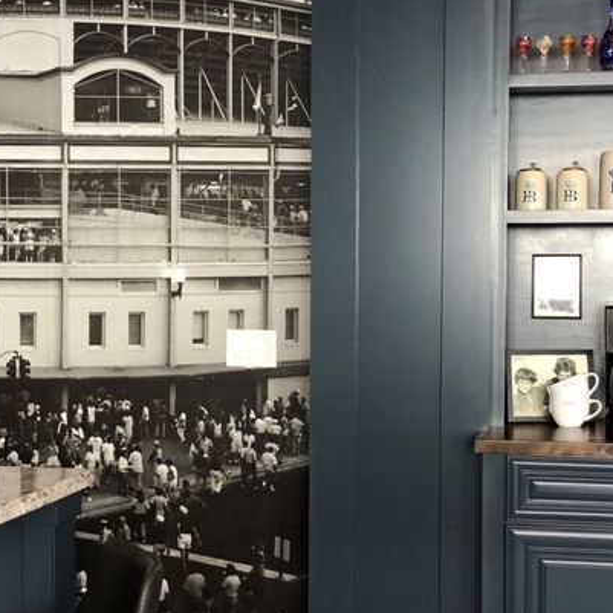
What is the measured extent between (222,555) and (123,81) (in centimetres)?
169

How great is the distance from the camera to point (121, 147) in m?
4.70

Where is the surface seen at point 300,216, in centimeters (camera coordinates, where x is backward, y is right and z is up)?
(-458, -2, 31)

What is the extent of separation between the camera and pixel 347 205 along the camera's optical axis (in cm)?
413

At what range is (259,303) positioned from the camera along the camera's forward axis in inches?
182

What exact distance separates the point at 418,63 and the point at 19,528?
6.28 ft

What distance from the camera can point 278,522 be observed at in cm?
463

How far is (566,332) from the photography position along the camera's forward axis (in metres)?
4.42

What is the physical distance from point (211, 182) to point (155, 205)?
0.71 feet

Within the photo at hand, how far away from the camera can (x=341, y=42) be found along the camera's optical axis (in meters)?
4.13

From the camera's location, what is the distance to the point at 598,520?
148 inches

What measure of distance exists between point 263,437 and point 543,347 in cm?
100

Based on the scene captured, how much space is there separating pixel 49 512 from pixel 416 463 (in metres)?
1.43

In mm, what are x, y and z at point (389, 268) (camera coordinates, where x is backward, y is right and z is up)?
(-4121, 253, 117)

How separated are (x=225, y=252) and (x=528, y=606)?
1.61 m

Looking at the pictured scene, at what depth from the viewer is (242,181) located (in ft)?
15.2

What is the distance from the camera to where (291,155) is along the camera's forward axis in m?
4.58

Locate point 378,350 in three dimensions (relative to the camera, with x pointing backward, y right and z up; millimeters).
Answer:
(-4129, 221, -137)
